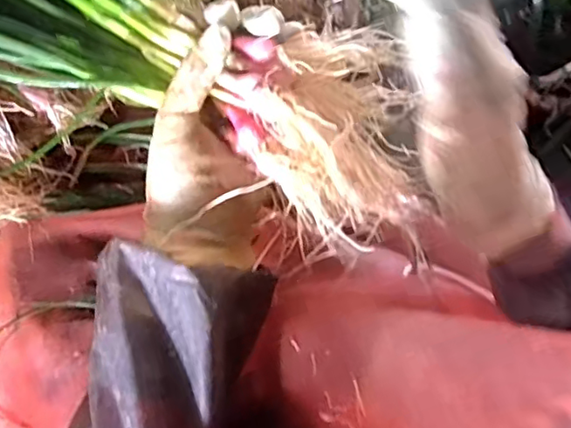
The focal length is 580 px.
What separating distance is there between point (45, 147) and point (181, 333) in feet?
0.67

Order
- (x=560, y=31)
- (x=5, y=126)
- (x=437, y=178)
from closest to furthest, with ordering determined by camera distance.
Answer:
(x=437, y=178), (x=5, y=126), (x=560, y=31)

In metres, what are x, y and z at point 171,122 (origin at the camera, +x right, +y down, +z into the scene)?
(-0.061, -0.049, 0.295)

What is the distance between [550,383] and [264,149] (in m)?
0.15

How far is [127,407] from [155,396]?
0.01 metres

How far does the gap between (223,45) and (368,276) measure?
0.632ft

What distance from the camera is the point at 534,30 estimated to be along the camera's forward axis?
663 millimetres

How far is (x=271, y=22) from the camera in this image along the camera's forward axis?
29.6 centimetres

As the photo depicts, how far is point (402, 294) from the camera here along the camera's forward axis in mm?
374

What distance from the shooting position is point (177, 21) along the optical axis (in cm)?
29.3

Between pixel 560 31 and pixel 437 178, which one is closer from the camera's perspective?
pixel 437 178

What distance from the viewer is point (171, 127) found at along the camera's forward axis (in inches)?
11.63

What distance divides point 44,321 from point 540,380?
315mm

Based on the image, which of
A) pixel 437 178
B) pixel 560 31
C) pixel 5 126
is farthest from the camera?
pixel 560 31

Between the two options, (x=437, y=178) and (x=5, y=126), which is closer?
(x=437, y=178)

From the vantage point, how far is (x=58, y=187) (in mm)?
429

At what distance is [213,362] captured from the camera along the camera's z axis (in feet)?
0.98

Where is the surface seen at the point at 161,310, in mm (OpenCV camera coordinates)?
(-67, 48, 303)

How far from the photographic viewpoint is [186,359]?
30.4 centimetres

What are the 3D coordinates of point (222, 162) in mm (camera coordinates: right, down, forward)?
(-37, -30, 316)

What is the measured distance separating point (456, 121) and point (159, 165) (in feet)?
0.49

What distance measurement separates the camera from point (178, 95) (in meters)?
0.29
